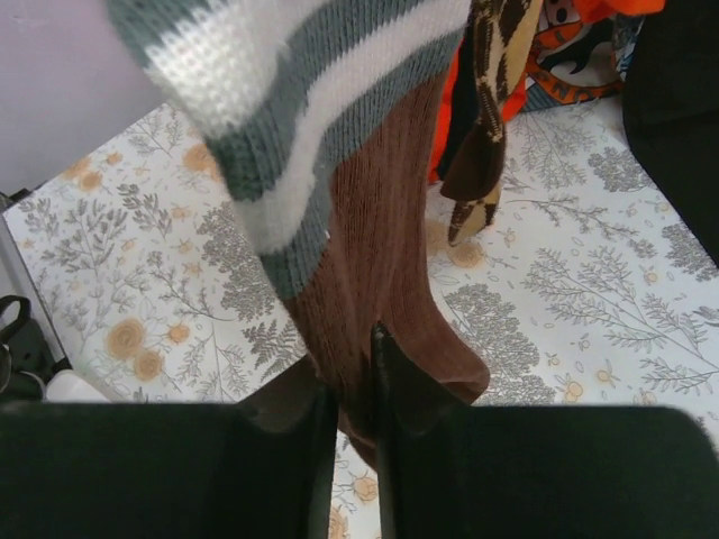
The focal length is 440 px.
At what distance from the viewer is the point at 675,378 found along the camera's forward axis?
1.076 ft

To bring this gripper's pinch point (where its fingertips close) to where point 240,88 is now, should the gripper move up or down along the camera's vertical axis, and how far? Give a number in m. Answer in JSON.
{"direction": "up", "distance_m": 0.046}

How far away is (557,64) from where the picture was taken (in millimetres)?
459

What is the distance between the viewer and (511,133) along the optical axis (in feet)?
1.473

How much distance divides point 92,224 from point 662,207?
57.9 centimetres

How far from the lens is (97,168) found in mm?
528

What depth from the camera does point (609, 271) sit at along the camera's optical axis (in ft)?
1.219

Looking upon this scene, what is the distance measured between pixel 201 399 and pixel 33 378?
15.8 cm

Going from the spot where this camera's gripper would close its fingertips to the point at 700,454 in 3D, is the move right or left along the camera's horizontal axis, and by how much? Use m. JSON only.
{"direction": "right", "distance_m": 0.026}

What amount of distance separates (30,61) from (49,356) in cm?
33.2

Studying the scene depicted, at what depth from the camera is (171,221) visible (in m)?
0.473

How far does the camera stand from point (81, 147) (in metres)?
0.584

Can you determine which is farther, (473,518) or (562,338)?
(562,338)

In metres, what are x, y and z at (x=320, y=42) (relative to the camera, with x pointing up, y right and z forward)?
(0.044, -0.007, 0.082)

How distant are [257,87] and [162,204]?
0.468 metres

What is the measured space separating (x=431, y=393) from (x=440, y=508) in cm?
4.4

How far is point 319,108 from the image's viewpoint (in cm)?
8.9

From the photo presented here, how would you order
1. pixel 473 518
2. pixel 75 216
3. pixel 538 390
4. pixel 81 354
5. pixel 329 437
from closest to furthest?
pixel 473 518 < pixel 329 437 < pixel 538 390 < pixel 81 354 < pixel 75 216

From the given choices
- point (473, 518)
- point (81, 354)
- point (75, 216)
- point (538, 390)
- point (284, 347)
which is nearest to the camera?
point (473, 518)

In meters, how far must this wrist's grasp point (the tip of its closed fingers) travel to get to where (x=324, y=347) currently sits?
0.047

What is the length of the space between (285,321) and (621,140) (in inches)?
14.38

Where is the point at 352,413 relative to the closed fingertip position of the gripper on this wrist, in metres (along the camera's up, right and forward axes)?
(-0.017, -0.001, -0.035)

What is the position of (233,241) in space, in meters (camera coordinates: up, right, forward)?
(0.033, -0.129, 0.448)

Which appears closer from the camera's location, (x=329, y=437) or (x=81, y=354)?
(x=329, y=437)

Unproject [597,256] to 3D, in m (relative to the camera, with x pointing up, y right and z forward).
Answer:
(0.015, 0.205, 0.379)

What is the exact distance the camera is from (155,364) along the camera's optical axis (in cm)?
40.5

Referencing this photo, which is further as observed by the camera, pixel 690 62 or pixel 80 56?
pixel 80 56
